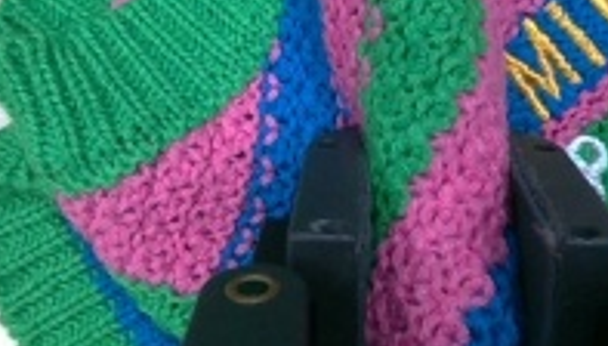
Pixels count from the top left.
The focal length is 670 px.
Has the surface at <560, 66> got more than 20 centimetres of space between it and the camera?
no
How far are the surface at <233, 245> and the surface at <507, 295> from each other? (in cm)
3.7
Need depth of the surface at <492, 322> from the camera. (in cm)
7.7
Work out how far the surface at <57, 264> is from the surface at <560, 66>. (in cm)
7.6
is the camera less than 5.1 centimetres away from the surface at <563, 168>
no
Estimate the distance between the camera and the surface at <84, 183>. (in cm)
9.6
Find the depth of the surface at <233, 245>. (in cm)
9.4
